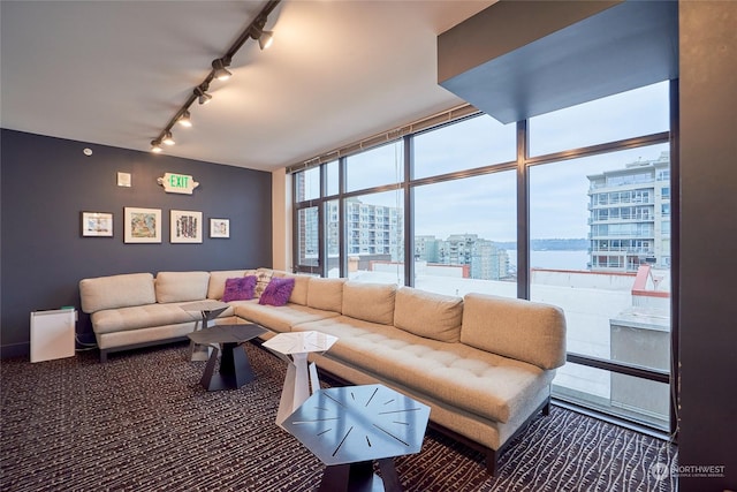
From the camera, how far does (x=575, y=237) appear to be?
2.66m

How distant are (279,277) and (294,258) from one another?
34.9 inches

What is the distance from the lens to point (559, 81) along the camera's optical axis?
210 centimetres

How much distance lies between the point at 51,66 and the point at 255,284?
3260mm

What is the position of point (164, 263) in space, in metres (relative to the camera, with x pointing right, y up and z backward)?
(-3.04, -0.26, -4.84)

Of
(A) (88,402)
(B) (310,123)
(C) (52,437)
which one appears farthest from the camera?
(B) (310,123)

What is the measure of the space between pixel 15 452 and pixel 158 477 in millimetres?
1029

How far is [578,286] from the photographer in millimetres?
2660

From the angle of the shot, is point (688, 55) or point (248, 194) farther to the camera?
point (248, 194)

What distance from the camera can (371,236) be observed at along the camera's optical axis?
445 cm

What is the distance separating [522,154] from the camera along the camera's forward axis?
9.49 ft

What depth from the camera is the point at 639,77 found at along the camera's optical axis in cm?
199

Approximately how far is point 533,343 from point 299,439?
65.2 inches

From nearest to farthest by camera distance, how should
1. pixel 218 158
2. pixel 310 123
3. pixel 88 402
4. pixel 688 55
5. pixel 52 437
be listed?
pixel 688 55, pixel 52 437, pixel 88 402, pixel 310 123, pixel 218 158

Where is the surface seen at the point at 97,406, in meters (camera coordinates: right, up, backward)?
(-2.11, -1.25, -2.53)

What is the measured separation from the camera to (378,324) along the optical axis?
3320 mm

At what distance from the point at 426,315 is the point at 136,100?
3.30m

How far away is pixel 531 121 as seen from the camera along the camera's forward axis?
288 cm

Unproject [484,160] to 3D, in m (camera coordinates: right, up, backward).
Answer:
(1.14, 0.84, -3.19)

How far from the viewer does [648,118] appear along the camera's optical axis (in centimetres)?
227

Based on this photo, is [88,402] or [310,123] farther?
[310,123]

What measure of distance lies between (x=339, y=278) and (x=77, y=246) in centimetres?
337

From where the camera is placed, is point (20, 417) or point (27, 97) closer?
point (20, 417)
